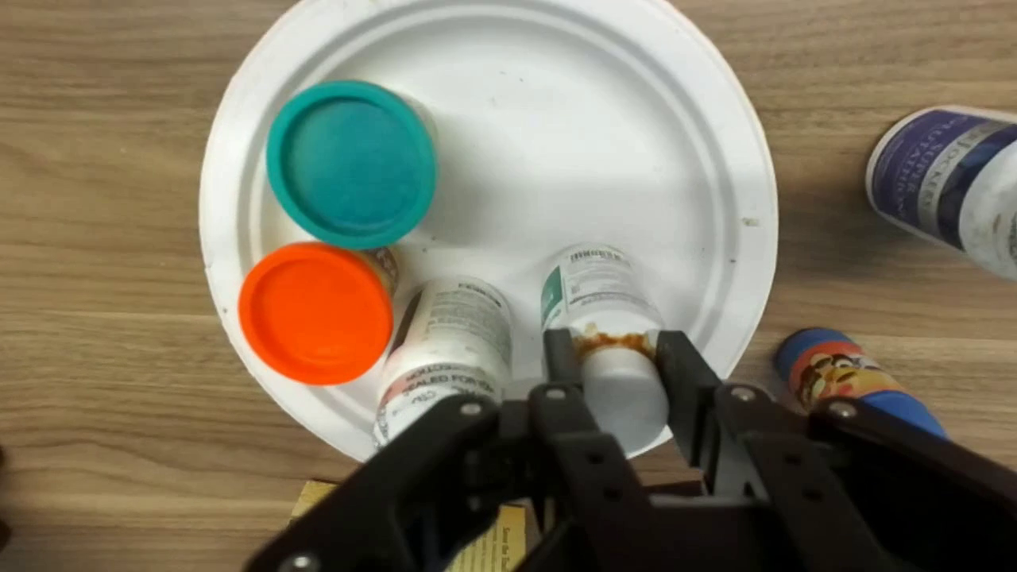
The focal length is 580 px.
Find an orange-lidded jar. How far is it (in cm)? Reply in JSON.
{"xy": [317, 314], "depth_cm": 19.6}
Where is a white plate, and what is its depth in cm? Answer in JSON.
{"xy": [555, 158], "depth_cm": 22.4}
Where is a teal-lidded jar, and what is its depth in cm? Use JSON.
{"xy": [351, 164], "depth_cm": 17.7}
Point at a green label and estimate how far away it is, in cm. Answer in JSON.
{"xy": [595, 278], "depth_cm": 20.4}
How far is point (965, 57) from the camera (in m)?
0.21
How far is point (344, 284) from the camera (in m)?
0.19
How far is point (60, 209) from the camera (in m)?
0.24
